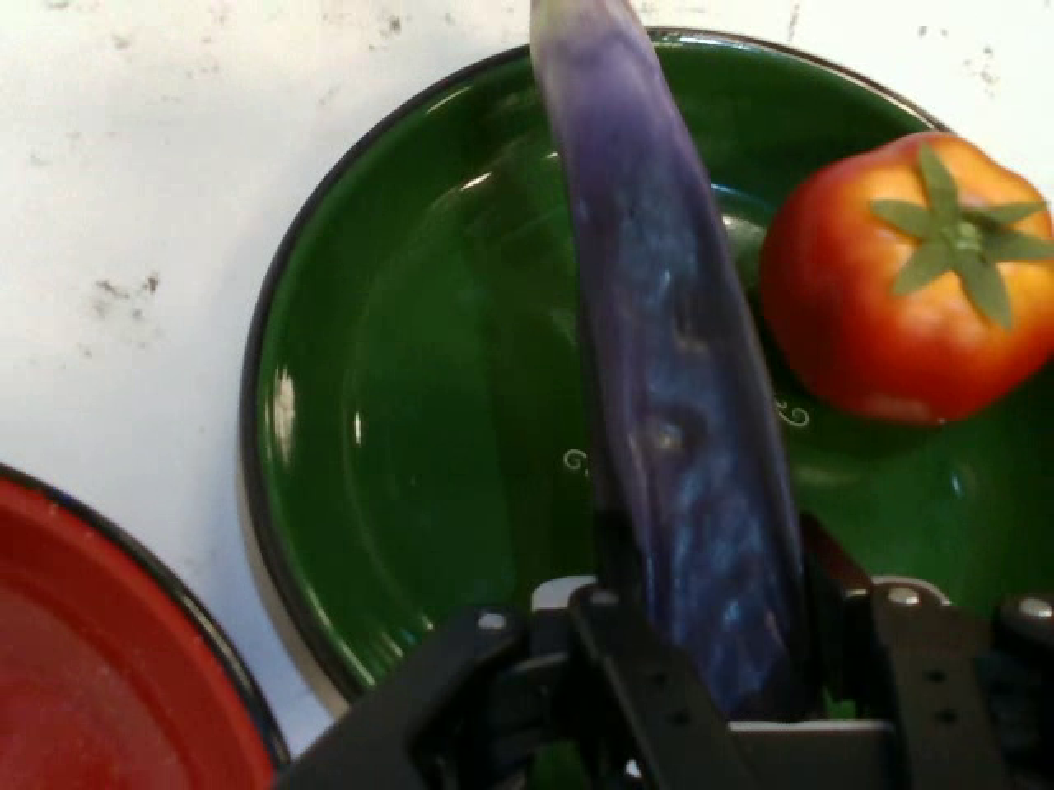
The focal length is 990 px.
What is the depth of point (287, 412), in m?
0.24
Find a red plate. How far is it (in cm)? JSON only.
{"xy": [125, 692], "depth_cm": 23.3}
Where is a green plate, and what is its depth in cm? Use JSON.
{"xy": [415, 427], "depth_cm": 27.1}
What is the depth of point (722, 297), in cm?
17.7
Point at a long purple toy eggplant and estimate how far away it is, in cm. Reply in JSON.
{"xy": [685, 435], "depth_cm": 16.9}
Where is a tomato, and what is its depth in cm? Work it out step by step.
Position in the image: (906, 275)
Edge pixels: (906, 137), (906, 420)
Span in the image = 420 - 137 = 283 px
Physical span ≈ 7.0 cm
Depth = focal length × physical span / span in the image = 990 × 7.0 / 283 = 24.5 cm
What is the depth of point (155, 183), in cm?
29.8
